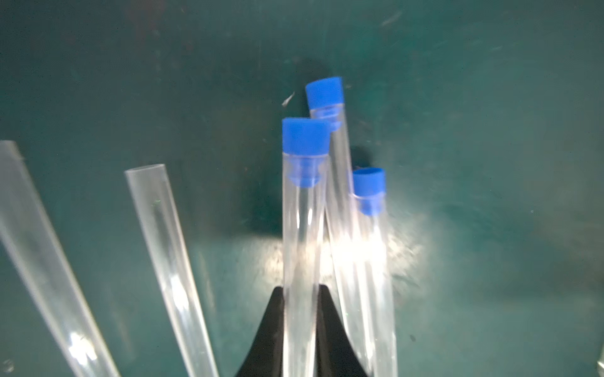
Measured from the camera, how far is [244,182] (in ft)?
0.348

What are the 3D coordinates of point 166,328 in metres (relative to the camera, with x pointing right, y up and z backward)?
(-0.079, -0.079, -0.124)

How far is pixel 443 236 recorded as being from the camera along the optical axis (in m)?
0.116

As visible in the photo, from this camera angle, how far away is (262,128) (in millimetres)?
101

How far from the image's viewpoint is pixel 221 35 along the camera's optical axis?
9.1 centimetres

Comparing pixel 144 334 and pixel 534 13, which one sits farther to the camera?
pixel 144 334

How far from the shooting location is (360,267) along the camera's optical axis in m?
0.114

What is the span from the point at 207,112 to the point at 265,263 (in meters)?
0.078

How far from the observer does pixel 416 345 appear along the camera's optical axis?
0.133 m

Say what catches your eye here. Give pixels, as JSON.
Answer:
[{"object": "bright blue stepped plastic stopper", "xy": [306, 137]}]

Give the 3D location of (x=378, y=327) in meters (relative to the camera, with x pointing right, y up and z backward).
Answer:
(0.047, -0.079, -0.125)

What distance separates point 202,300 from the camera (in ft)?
0.395

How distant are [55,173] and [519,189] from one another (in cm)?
23.6

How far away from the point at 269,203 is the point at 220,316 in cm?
7.2

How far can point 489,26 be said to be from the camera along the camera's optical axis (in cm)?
9.3

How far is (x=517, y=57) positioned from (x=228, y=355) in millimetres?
213

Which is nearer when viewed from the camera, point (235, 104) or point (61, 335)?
point (235, 104)
